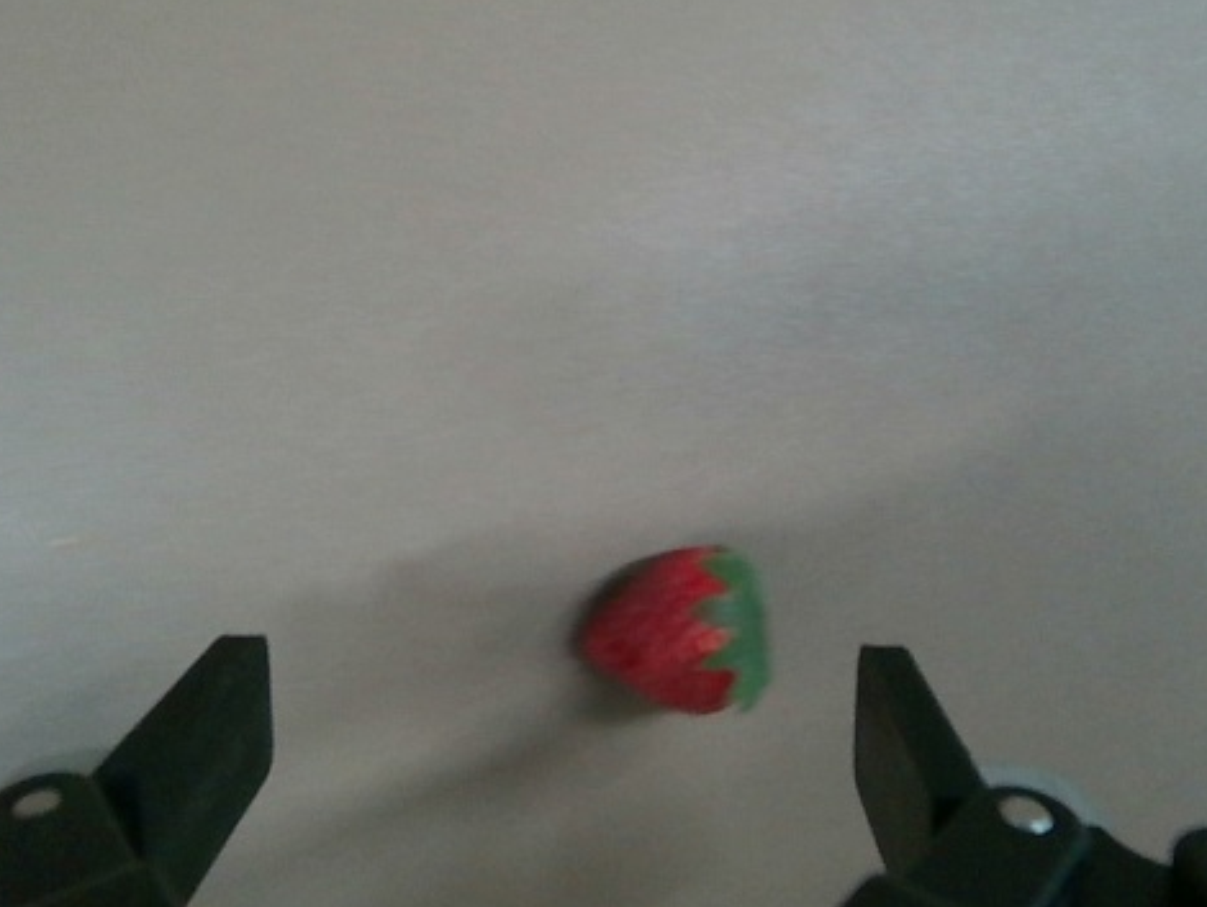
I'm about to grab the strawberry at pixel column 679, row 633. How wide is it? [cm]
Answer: ~3.7 cm
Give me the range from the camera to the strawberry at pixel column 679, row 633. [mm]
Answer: ~183 mm
